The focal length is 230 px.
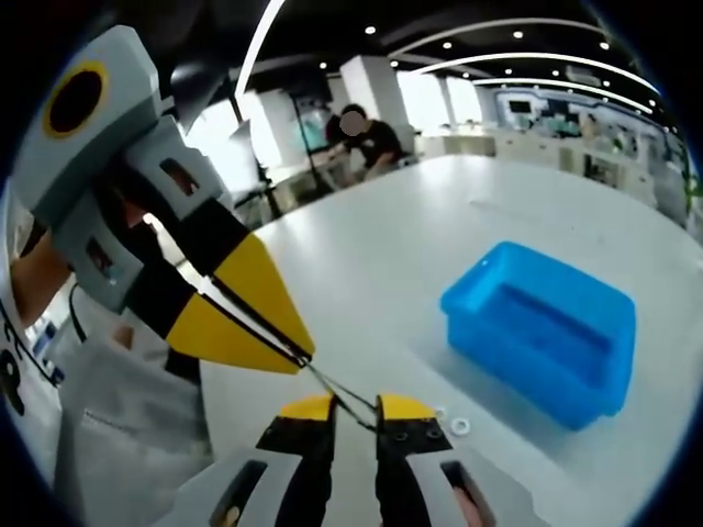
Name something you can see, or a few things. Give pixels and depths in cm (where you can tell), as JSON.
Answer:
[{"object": "thin tweezers", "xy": [353, 390]}, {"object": "blue container", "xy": [545, 328], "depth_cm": 16.7}, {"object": "small washers", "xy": [461, 425], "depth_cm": 13.4}]

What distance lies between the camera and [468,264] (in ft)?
0.919

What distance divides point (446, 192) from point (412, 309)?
39.3cm

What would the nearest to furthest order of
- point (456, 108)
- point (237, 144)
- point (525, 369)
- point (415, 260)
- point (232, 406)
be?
point (525, 369), point (232, 406), point (415, 260), point (237, 144), point (456, 108)

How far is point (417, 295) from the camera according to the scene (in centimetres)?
26.1

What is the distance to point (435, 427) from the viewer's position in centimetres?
6.7

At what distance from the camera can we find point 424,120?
3784 mm

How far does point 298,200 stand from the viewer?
2.452 metres

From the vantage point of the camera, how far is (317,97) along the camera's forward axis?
50.02 inches

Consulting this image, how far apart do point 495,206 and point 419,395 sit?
40.7 centimetres

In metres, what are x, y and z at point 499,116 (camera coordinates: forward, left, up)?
(3.457, -3.211, 3.608)

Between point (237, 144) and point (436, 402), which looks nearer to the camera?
point (436, 402)

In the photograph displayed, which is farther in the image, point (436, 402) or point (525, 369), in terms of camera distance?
point (436, 402)

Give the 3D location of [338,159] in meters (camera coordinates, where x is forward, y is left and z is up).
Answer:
(1.992, 0.145, 1.133)

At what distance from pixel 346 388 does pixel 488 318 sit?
151mm

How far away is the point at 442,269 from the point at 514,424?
0.207 metres

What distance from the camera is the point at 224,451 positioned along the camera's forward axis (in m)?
0.149

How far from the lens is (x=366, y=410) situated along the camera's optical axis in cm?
16.8
